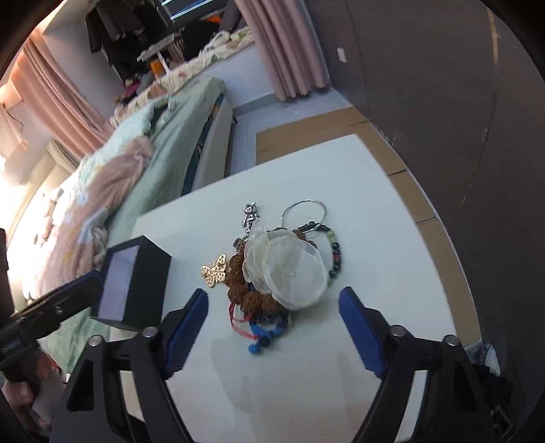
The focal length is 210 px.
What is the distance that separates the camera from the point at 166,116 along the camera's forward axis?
786mm

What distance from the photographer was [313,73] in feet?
3.96

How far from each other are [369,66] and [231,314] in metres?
1.06

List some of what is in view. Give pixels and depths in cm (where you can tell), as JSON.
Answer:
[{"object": "beaded bracelet", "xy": [335, 254]}, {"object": "counter", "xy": [374, 238], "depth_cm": 18.6}]

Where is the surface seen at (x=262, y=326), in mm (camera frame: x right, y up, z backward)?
(-9, -84, -176)

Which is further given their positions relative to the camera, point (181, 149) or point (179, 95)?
point (179, 95)

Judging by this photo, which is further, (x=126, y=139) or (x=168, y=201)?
(x=126, y=139)

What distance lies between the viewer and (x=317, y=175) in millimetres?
258

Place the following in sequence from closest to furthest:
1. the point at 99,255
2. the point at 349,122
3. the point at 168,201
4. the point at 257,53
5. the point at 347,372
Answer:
the point at 347,372 → the point at 99,255 → the point at 168,201 → the point at 349,122 → the point at 257,53

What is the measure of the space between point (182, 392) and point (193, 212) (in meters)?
0.26

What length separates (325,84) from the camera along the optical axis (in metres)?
1.28

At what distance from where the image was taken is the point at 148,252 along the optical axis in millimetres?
235

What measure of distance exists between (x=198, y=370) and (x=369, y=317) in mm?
187

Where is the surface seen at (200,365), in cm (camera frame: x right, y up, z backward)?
(-7.5, -13.7, -17.7)

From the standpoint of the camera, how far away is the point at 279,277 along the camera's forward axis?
0.535 feet

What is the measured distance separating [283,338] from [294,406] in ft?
0.21

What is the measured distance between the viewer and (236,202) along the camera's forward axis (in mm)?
286

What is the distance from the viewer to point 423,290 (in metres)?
0.14
